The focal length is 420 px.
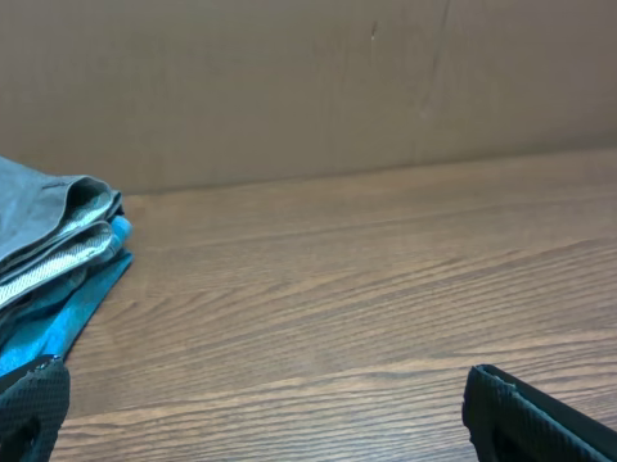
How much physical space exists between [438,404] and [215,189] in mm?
424

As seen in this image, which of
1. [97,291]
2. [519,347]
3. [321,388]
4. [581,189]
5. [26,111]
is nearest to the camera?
[321,388]

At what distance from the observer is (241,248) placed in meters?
0.465

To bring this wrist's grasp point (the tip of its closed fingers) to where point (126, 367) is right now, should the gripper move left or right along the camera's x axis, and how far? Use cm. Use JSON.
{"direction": "left", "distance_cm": 13.1}

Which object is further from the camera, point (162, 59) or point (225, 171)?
point (225, 171)

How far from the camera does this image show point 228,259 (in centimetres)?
44.3

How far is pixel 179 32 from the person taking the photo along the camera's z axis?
1.601ft

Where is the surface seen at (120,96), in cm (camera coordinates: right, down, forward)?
(-24.0, -17.1, 51.1)

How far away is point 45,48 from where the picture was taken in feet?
1.514

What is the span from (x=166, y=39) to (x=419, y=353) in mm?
444

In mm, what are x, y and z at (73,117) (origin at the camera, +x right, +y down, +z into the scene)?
(-303, -147, 511)

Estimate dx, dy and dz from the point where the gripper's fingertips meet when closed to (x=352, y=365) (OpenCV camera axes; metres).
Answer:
(0.043, 0.068, 0.227)

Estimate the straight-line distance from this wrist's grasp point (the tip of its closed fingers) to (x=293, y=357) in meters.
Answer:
0.240

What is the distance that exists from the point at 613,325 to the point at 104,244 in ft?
1.428

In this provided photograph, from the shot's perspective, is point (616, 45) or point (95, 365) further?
point (616, 45)

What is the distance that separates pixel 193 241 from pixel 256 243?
2.89 inches

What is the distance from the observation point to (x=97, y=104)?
510 millimetres

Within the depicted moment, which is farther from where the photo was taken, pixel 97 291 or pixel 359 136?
pixel 359 136

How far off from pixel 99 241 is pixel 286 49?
340mm

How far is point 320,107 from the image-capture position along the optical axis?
0.587 metres

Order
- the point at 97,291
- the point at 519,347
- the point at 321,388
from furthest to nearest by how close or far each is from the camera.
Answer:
the point at 97,291 > the point at 519,347 > the point at 321,388

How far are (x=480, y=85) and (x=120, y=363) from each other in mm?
607

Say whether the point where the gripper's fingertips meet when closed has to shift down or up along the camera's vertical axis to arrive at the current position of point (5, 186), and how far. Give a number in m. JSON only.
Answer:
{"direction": "up", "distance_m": 0.075}

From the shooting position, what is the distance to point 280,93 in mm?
560

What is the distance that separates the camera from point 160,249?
459 mm

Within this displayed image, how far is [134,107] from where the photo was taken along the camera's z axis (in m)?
0.522

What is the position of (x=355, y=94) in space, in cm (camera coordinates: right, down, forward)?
(6.4, -19.1, 59.1)
